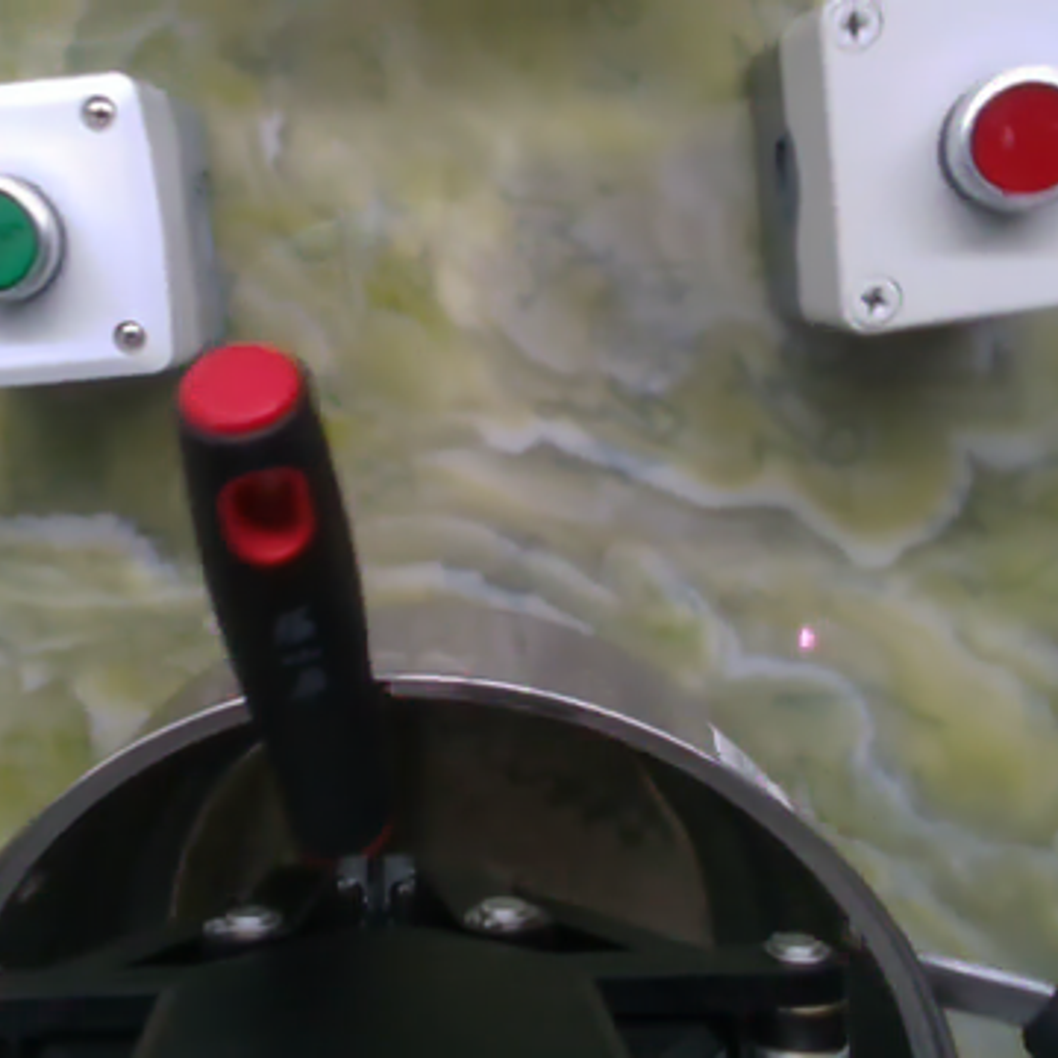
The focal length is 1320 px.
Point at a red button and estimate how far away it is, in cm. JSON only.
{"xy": [1033, 121], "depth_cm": 27.7}
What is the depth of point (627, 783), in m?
0.391
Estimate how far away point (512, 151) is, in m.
0.376
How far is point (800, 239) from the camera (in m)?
0.327
